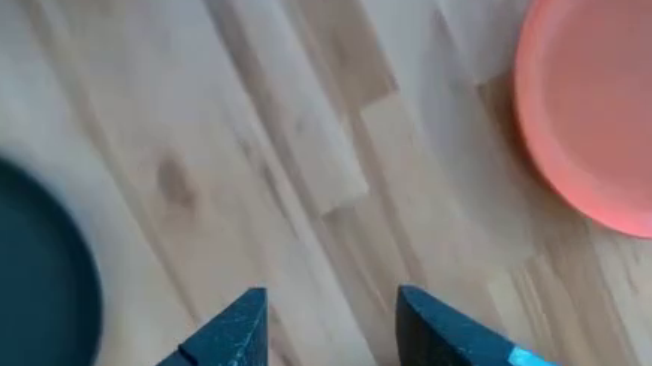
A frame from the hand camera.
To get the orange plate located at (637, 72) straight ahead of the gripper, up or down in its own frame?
It's up in the gripper's frame.
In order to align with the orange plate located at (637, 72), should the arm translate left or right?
It's right for the orange plate located at (637, 72).
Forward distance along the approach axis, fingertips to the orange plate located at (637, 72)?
About 0.232 metres, forward only.
